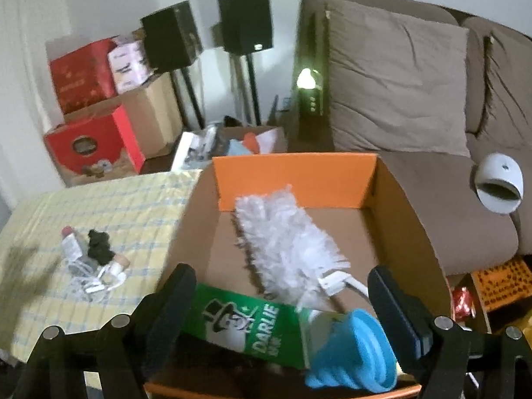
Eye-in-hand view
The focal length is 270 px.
Prompt: Flicking between left and right images of a stereo camera here, which would appear to jump less: the fluffy white duster or the blue collapsible funnel?
1) the blue collapsible funnel
2) the fluffy white duster
Response: 2

Prompt: If the two objects were actually the same size, which would look bigger in the image, the fluffy white duster or the blue collapsible funnel?
1) the fluffy white duster
2) the blue collapsible funnel
Response: 2

Prompt: Which half of the frame is the better place to drop a tool that must not touch the blue collapsible funnel, right or left?
1) right
2) left
Response: 2

Prompt: Cropping away the half of the image without the blue collapsible funnel, which half would be kept, left or right?
1) right
2) left
Response: 1

